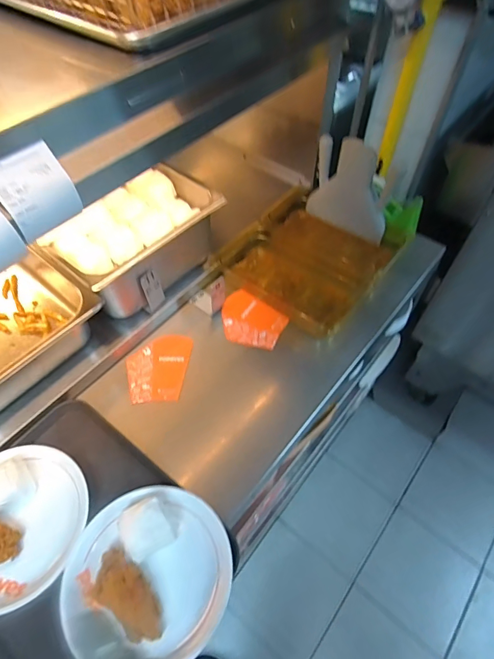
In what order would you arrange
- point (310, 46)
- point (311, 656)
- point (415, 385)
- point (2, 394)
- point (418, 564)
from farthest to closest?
point (415, 385) → point (418, 564) → point (311, 656) → point (310, 46) → point (2, 394)

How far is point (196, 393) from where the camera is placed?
38.14 inches

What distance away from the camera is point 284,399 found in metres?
0.987

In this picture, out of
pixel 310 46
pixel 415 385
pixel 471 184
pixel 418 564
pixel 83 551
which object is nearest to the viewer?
pixel 83 551

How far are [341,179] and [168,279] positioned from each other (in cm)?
43.9

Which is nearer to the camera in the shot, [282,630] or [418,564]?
[282,630]

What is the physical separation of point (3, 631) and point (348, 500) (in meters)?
1.096

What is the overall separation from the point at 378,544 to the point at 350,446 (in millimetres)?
322

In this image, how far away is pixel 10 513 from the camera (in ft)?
1.936

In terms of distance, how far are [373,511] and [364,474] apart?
0.119 m

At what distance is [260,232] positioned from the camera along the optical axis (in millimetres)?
880

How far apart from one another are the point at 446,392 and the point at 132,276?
3.952 ft

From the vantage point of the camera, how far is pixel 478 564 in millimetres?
1260

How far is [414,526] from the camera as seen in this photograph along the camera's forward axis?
1.310 m

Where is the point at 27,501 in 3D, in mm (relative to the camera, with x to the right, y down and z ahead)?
(-335, 262, 599)

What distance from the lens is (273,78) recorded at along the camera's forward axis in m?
0.706

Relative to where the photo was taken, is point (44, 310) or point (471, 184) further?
point (471, 184)

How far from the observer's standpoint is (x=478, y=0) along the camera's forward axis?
642mm

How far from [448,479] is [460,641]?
457 mm

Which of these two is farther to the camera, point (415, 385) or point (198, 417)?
point (415, 385)

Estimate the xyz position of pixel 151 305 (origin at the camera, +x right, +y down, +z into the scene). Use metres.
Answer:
(-0.187, -0.046, 0.768)

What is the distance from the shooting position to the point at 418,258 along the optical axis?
896 mm

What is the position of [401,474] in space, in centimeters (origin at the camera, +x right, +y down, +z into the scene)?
(54.8, 51.4, 139.6)
